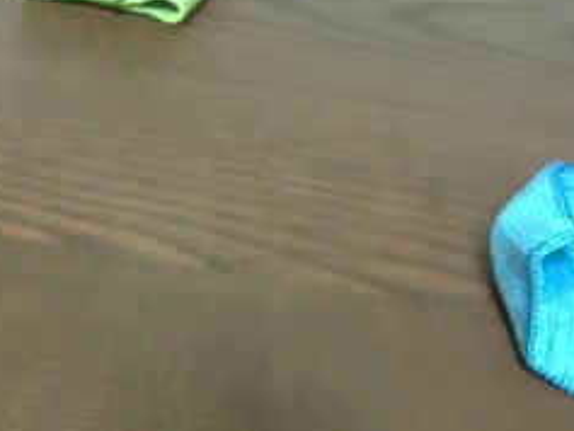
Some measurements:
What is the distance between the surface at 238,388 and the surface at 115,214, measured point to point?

Roughly 10.3 cm.

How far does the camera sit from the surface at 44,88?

Roughly 40.1 cm.

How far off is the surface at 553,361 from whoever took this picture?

Roughly 29.9 cm.

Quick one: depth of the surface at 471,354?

Roughly 30.3 cm.

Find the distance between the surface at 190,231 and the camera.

Roughly 33.3 cm.

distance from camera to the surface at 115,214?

Roughly 33.4 cm.

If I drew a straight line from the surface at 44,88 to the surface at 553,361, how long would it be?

Roughly 27.2 cm.

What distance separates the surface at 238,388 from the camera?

Roughly 27.4 cm.

